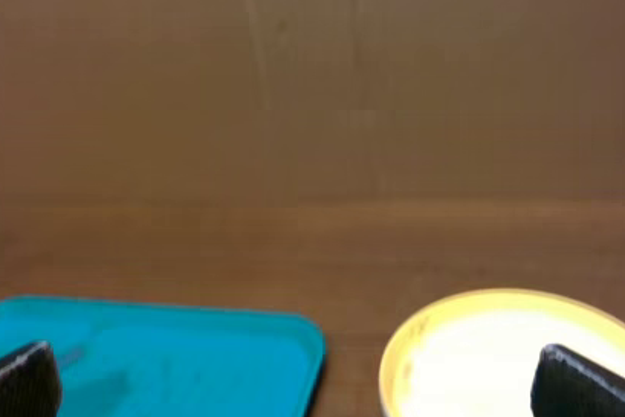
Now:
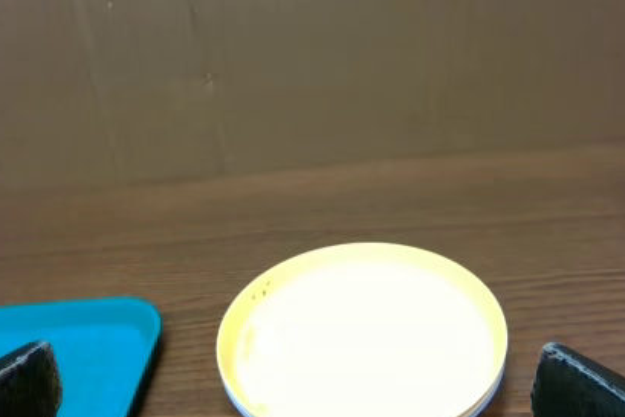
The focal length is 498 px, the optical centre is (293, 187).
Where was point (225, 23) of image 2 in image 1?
[389, 58]
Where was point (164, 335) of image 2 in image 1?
[327, 358]
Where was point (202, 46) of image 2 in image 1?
[365, 79]
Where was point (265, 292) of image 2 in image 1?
[422, 328]
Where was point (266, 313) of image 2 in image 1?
[424, 352]
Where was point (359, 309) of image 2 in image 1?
[518, 360]
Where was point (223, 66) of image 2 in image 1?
[384, 98]
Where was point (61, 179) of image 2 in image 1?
[227, 191]
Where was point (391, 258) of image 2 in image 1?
[554, 313]
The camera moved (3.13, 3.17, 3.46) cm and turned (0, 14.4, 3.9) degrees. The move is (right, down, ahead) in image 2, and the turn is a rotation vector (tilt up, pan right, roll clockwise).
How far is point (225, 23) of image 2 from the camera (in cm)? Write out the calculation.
Match in image 1: (389, 58)
Lens distortion: small
Corrected for the turn = (389, 58) rotated by (0, -14.4, -3.9) degrees = (254, 58)
Shift in y = 58 − 23 = 35 px
Pixels from centre = 58 − 187 = -129 px
Depth = (focal length × move down − pixels from centre × move ahead) ÷ shift = (498 × 3.17 − (-129) × 3.46) ÷ 35 = (1578.66 − (-446.34)) ÷ 35 = 2025 ÷ 35 = 57.9 cm
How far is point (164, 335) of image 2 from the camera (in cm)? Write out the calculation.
Match in image 1: (327, 358)
Lens distortion: small
Corrected for the turn = (327, 358) rotated by (0, -14.4, -3.9) degrees = (213, 362)
Shift in x = 213 − 164 = 49 px
Pixels from centre = 213 − 293 = -80 px
Depth = (focal length × move right − pixels from centre × move ahead) ÷ shift = (498 × 3.13 − (-80) × 3.46) ÷ 49 = (1558.74 − (-276.8)) ÷ 49 = 1835.54 ÷ 49 = 37.5 cm
